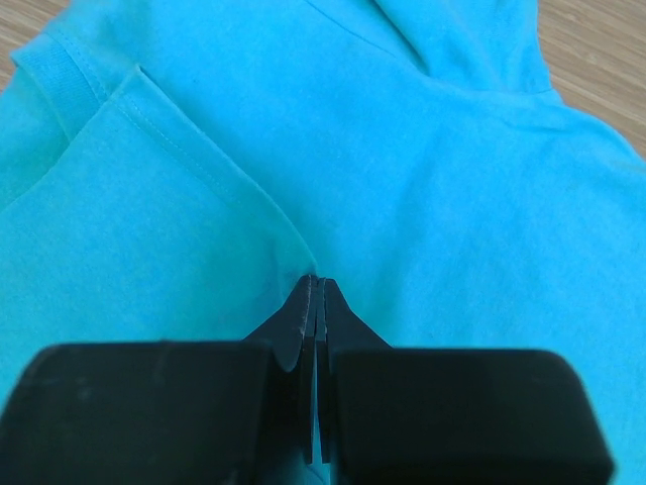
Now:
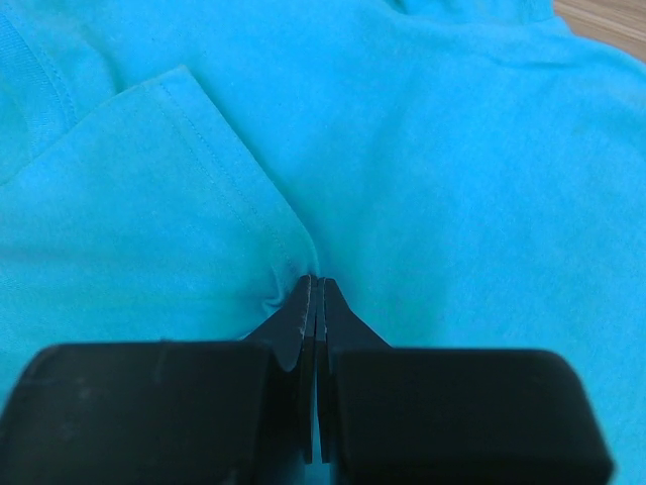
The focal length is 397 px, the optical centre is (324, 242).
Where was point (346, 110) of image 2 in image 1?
[379, 158]
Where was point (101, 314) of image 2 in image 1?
hidden
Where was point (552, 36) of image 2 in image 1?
[550, 106]
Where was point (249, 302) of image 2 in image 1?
hidden
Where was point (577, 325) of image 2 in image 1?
[576, 355]
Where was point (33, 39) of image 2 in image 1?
[82, 71]
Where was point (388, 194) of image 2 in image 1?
[419, 237]
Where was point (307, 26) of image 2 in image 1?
[344, 78]
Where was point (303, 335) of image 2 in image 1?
on the gripper
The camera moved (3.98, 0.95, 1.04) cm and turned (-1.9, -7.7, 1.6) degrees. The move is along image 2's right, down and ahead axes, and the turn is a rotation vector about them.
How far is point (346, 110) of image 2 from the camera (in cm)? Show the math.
Match in image 1: (379, 158)
Lens distortion: small
With the camera's turn undone = (379, 158) rotated by (1.9, 7.7, -1.6) degrees = (433, 139)
Shift in x = 433 - 346 = 87 px
Pixels from centre = 433 - 324 = 109 px
Depth = (focal length * move right - pixels from centre * move ahead) / shift = (397 * 3.98 - 109 * 1.04) / 87 = (1580.06 - 113.36) / 87 = 1466.7 / 87 = 16.9 cm
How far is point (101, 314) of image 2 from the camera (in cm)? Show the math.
Match in image 1: hidden, so can't triangulate
Depth ~ 15.0 cm
